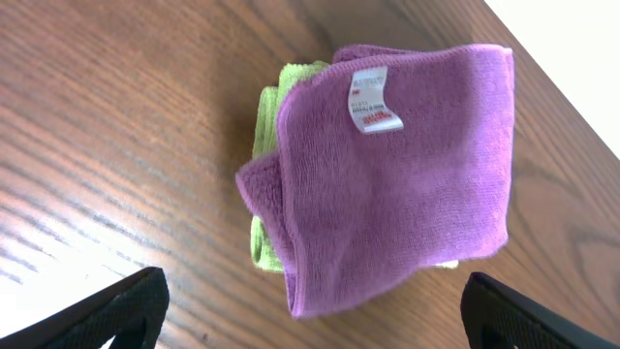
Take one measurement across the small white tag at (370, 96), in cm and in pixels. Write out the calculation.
Real size ~ 3.1 cm
Edges: (362, 69), (380, 131)
Apparent size = sqrt((380 - 362)**2 + (131 - 69)**2) = 65 px
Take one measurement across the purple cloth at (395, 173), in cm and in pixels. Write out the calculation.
Real size ~ 12.0 cm
Edges: (353, 60), (429, 265)
Apparent size = sqrt((429 - 353)**2 + (265 - 60)**2) = 219 px
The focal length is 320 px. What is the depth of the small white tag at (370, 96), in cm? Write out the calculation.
Depth = focal length * real size / apparent size = 320 * 3.1 / 65 = 15.3 cm
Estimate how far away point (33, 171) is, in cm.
16.3
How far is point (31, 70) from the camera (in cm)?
16.1
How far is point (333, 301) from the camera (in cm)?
15.6
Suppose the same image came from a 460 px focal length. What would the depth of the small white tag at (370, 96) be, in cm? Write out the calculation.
Depth = focal length * real size / apparent size = 460 * 3.1 / 65 = 21.9 cm
